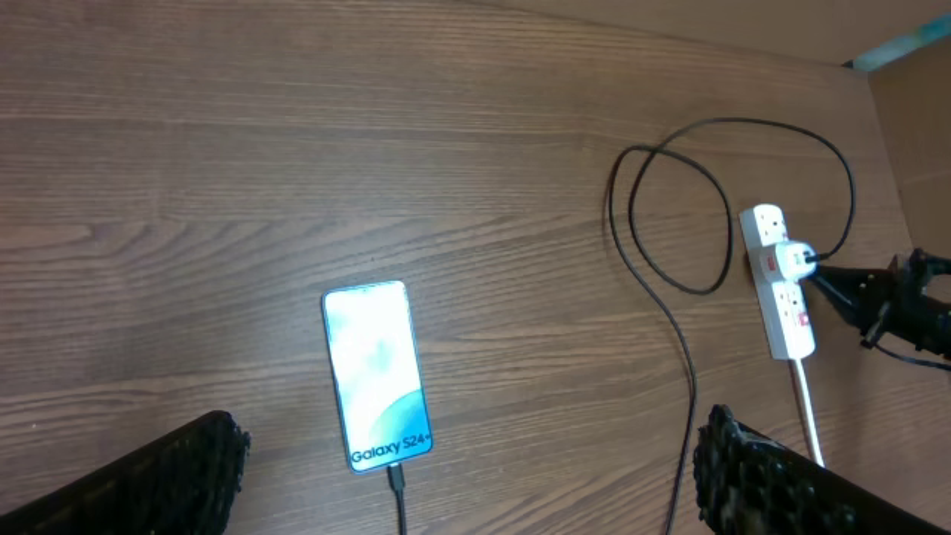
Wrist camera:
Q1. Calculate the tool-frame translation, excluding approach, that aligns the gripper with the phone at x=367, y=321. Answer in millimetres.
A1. It's 97 mm to the left and 161 mm down.

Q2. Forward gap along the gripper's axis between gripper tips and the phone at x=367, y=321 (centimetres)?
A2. Estimated 29.6 cm.

